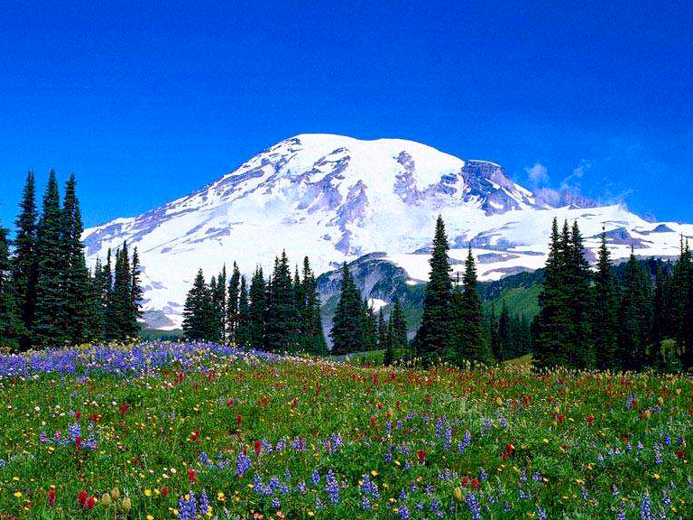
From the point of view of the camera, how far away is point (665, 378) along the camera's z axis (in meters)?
14.6

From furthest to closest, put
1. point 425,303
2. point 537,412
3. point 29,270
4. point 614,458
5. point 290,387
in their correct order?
point 425,303
point 29,270
point 290,387
point 537,412
point 614,458

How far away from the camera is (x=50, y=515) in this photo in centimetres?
657

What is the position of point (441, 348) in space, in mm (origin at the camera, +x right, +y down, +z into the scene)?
(10968, 10198, 63708)

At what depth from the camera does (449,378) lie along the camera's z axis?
14.2 metres

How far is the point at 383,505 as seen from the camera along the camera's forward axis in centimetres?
645

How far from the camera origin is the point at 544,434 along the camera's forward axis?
8.49 m

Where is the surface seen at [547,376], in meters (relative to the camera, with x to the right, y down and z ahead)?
(5.41, 3.12, 14.75)

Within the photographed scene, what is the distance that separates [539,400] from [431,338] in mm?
53977

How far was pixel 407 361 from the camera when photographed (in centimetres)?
1865

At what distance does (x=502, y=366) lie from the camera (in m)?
16.9

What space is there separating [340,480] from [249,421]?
3.58m

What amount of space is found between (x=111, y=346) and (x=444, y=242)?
5172 cm

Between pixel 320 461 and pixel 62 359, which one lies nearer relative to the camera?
pixel 320 461

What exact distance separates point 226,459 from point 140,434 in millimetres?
2497

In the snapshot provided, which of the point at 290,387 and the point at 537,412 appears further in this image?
the point at 290,387

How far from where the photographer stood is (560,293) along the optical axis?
190 feet

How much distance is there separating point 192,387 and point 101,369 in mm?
4051

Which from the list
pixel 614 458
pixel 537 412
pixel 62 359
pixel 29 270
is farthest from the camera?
pixel 29 270

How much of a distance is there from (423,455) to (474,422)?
1840mm

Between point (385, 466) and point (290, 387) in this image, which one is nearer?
point (385, 466)

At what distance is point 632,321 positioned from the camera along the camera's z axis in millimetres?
76902

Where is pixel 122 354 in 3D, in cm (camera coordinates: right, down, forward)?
(-643, 272, 1665)
